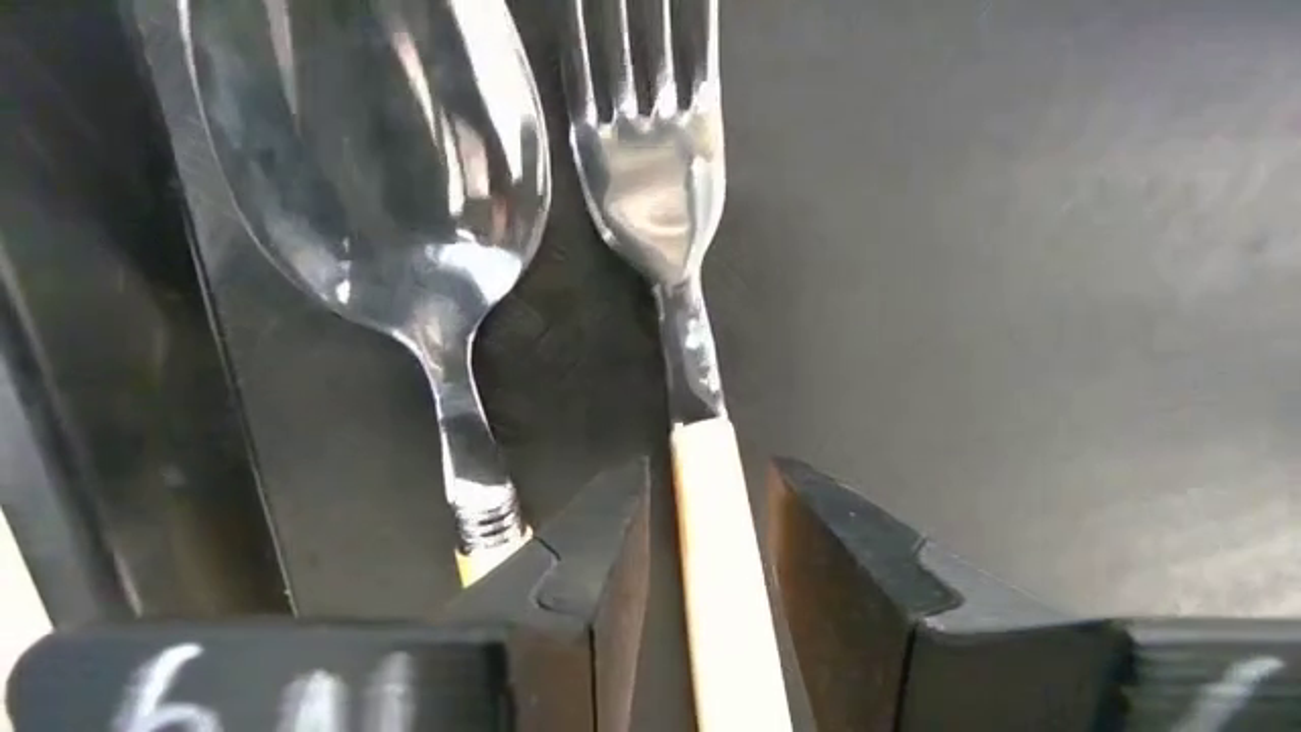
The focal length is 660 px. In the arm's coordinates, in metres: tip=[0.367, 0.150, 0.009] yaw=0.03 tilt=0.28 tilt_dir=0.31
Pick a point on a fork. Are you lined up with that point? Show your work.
Fork: pixel (684, 367)
Spot straight below the gripper: (700, 467)
Error right in the picture ~ -0.001 m
Error up in the picture ~ 0.017 m
Picture right, in the arm's axes = (cos(yaw), sin(yaw)) = (cos(0.03), sin(0.03)) = (1.000, 0.030)
Picture up, in the arm's axes = (-sin(yaw), cos(yaw)) = (-0.030, 1.000)
Move = error right * picture right + error up * picture up = -0.001 * (1.000, 0.030) + 0.017 * (-0.030, 1.000) = (-0.002, 0.017) m
New position = tip + move = (0.367, 0.150) + (-0.002, 0.017) = (0.365, 0.167) m
Length of the move = sqrt((-0.002)**2 + 0.017**2) = 0.017 m
Lined up (within 0.02 m)? 0.017 < 0.02, so yes
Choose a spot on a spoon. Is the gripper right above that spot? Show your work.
Spoon: pixel (409, 204)
Spot straight below the gripper: (700, 467)
Error right in the picture ~ -0.045 m
Error up in the picture ~ 0.045 m
Picture right, in the arm's axes = (cos(yaw), sin(yaw)) = (cos(0.03), sin(0.03)) = (1.000, 0.030)
Picture up, in the arm's axes = (-sin(yaw), cos(yaw)) = (-0.030, 1.000)
Move = error right * picture right + error up * picture up = -0.045 * (1.000, 0.030) + 0.045 * (-0.030, 1.000) = (-0.046, 0.044) m
New position = tip + move = (0.367, 0.150) + (-0.046, 0.044) = (0.321, 0.194) m
Length of the move = sqrt((-0.046)**2 + 0.044**2) = 0.064 m
Lined up (within 0.02 m)? 0.064 >= 0.02, so no
